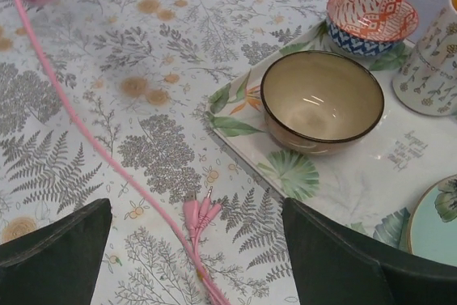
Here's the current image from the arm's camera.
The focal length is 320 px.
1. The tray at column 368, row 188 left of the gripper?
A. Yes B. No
B
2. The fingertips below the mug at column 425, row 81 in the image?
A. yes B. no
A
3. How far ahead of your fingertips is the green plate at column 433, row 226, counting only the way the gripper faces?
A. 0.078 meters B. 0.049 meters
A
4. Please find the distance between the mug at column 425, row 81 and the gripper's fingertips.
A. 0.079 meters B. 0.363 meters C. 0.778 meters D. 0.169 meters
B
